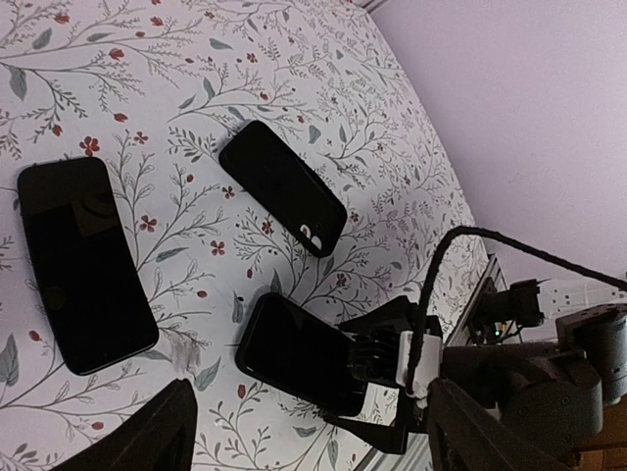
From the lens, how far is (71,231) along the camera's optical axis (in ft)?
0.61

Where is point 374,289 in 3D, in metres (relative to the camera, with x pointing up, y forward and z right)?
(-0.071, 0.394, 0.077)

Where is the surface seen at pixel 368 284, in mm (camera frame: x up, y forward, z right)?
(-63, 389, 69)

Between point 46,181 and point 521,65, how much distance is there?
84.4 cm

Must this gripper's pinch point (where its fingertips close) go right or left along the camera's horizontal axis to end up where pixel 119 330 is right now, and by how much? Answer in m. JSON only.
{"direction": "left", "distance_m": 0.127}

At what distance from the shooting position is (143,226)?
232 millimetres

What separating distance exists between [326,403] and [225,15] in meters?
0.46

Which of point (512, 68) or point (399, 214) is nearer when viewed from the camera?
point (399, 214)

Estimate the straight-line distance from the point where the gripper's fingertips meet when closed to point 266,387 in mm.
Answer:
188

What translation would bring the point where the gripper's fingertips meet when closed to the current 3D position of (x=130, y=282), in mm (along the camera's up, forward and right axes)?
(17, 112, -124)

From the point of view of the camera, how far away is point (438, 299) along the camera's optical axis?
0.49m

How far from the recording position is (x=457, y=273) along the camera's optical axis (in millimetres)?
572

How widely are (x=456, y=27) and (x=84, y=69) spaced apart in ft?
2.54

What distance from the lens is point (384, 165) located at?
0.50 metres

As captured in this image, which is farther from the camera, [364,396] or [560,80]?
[560,80]

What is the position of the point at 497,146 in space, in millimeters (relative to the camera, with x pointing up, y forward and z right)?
(198, 686, 439)

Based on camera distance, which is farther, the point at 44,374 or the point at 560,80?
the point at 560,80

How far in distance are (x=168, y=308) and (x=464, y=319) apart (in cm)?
50.8

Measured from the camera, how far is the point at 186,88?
0.29 m

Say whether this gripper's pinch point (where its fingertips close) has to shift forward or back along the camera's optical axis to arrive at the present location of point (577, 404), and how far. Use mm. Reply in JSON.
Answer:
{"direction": "forward", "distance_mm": 39}

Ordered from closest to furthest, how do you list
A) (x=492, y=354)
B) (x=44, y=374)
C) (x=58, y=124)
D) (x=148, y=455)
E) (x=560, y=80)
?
(x=148, y=455) < (x=44, y=374) < (x=58, y=124) < (x=492, y=354) < (x=560, y=80)

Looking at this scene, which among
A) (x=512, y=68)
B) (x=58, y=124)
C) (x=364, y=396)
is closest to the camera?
(x=58, y=124)

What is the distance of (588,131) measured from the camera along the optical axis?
534mm

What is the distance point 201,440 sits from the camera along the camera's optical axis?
0.21 meters

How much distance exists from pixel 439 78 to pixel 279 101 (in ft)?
1.76

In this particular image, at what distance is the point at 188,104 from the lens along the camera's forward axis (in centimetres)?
29.0

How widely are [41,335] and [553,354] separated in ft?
1.19
